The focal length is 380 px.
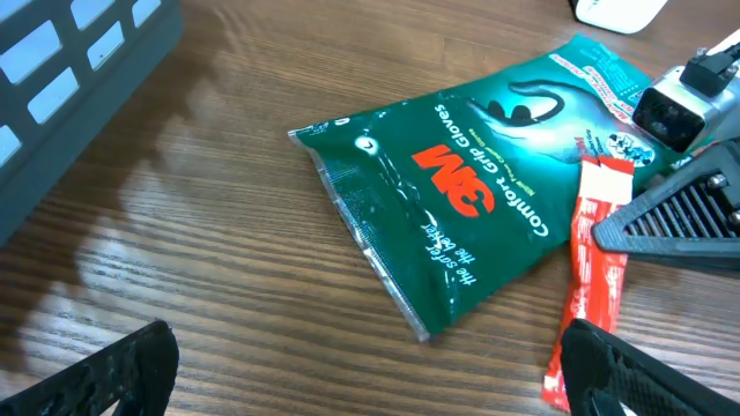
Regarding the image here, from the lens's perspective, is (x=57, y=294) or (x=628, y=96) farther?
(x=628, y=96)

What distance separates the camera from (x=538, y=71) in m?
0.30

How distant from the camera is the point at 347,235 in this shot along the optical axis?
0.21 m

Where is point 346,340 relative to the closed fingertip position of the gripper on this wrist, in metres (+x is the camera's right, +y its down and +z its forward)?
(-0.011, 0.030, 0.086)

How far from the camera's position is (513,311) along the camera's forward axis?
21.1cm

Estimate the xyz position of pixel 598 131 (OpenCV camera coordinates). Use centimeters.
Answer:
(16.1, -5.5, 26.4)

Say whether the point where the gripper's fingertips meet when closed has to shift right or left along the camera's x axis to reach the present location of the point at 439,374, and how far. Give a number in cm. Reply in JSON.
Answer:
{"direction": "right", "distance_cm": 3.5}

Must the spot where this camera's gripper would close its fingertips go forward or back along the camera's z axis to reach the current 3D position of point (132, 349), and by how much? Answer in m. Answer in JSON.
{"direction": "back", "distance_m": 0.019}

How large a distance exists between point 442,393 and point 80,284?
0.572 ft

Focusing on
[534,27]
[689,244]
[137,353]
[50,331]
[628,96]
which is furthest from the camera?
[534,27]

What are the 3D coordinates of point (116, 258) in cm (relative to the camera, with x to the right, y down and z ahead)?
(-12.0, 2.3, 17.6)

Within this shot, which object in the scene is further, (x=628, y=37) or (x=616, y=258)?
(x=628, y=37)

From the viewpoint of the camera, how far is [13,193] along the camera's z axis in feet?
0.53

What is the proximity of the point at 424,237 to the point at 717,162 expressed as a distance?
0.16 metres

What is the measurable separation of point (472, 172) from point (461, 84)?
0.09 meters

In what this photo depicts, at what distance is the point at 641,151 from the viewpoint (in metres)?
0.25

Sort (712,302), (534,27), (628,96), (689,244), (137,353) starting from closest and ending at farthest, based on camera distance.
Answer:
1. (137,353)
2. (689,244)
3. (712,302)
4. (628,96)
5. (534,27)

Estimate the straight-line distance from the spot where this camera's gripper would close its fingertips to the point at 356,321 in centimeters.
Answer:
9.5

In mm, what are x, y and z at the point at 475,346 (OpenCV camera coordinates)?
(55, 72, 196)

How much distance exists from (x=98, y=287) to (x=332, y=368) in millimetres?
112

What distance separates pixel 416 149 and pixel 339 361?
5.21 inches

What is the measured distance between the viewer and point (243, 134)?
0.23 m

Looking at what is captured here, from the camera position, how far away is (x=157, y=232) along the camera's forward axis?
0.611 feet

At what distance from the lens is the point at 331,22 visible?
301 mm

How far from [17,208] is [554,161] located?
0.963 feet

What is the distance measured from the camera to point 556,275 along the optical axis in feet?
0.75
